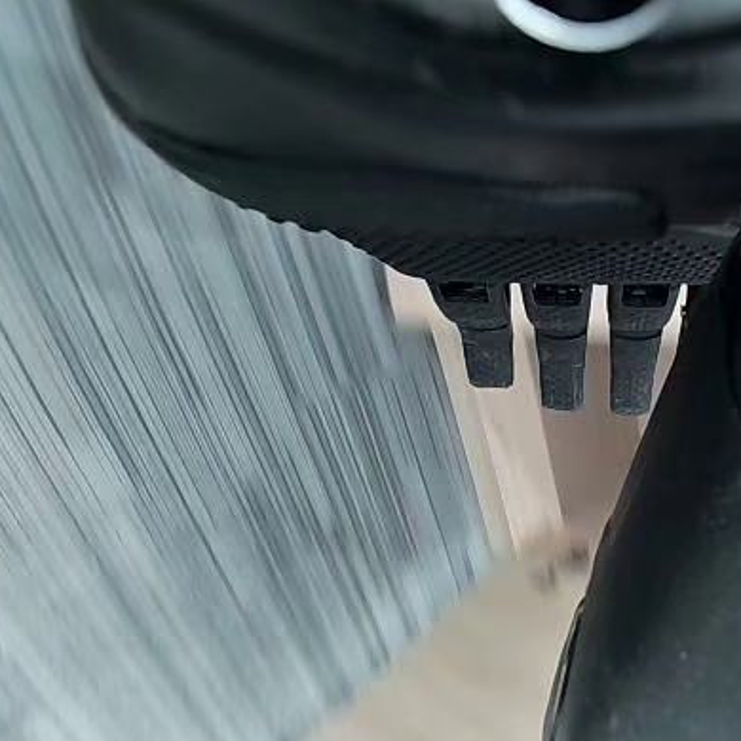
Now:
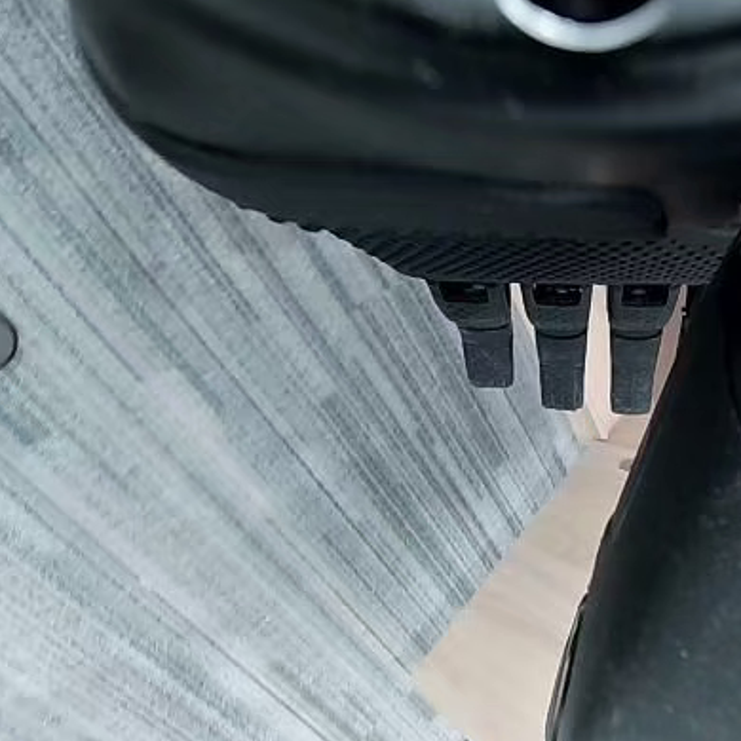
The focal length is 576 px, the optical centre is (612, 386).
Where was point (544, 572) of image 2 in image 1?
[432, 682]
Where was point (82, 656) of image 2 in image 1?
out of view
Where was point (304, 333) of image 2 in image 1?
[240, 412]
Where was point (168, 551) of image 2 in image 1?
[41, 618]
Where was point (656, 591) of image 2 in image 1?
on the gripper
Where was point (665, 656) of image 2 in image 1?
on the gripper
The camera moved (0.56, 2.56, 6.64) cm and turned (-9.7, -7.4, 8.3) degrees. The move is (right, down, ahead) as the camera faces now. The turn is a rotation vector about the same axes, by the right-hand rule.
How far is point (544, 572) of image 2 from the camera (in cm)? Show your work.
Match in image 1: (432, 682)
Lens distortion: small
Without the rotation = (432, 682) rotated by (9.7, 7.4, -8.3) degrees = (554, 577)
Parallax in x = 554 − 544 = 10 px
Pixels from centre = 554 − 612 = -58 px
Depth = (focal length × move right − pixels from centre × move ahead) / parallax = (576 × 0.56 − (-58) × 6.64) / 10 = (322.56 − (-385.12)) / 10 = 707.68 / 10 = 70.8 cm
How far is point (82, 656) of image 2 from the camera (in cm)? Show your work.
Match in image 1: out of view, so can't triangulate
Estimated depth ≈ 53.3 cm
